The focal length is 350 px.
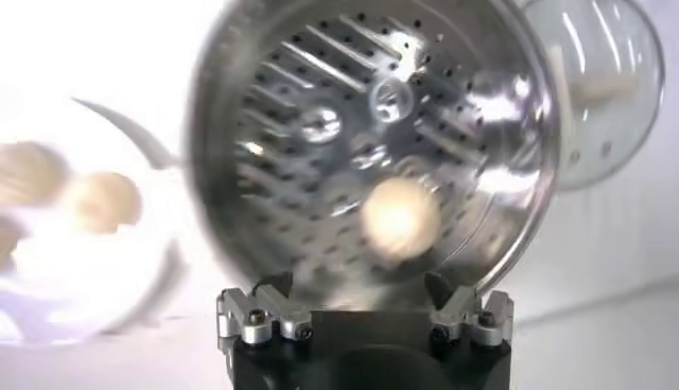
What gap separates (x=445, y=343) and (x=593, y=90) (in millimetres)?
561

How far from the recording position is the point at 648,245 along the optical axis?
1.900 ft

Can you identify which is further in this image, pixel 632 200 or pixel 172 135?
pixel 632 200

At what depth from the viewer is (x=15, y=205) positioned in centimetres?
44.9

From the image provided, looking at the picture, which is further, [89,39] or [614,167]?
[614,167]

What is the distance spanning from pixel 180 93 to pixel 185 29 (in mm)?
84

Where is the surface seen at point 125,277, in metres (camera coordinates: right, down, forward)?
(-0.304, 0.113, 0.482)

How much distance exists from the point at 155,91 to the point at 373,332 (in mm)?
449

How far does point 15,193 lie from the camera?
44.6 cm

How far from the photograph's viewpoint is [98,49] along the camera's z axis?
1.453 ft

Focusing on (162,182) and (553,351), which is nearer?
(162,182)

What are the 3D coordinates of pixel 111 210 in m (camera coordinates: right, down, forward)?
(-0.313, 0.019, 0.465)

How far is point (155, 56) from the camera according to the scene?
452 millimetres

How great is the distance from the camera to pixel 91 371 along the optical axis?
1.629ft

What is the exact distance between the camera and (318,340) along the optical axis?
0.478 feet

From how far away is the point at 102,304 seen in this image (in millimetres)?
484

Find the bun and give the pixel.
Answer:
(401, 216)

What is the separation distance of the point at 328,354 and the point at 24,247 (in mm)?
526
